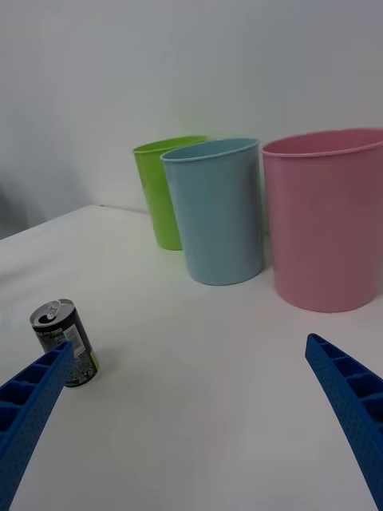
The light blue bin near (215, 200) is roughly 14.2 cm across.
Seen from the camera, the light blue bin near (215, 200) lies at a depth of 48.3 cm.
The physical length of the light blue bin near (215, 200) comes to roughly 26.9 cm.
